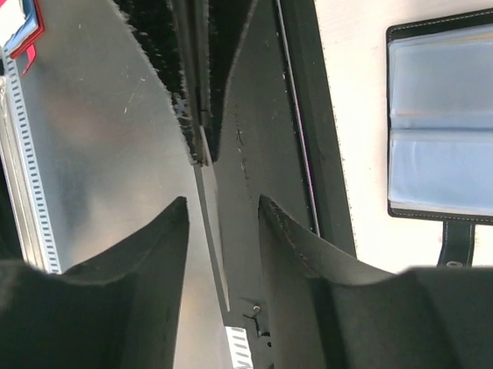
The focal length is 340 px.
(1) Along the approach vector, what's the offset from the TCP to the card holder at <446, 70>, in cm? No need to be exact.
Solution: 13cm
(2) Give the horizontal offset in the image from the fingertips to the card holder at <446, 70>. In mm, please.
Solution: right by 167mm
